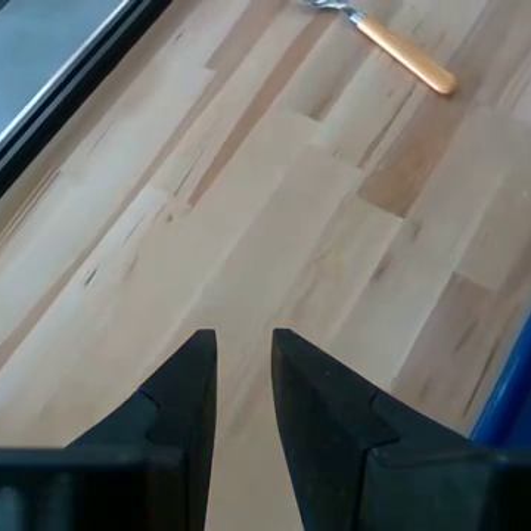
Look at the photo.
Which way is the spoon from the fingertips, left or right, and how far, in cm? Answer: 14.5 cm right.
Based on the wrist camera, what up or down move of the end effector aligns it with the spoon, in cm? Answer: 9.6 cm up.
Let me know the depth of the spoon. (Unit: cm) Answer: Approx. 38.6 cm.
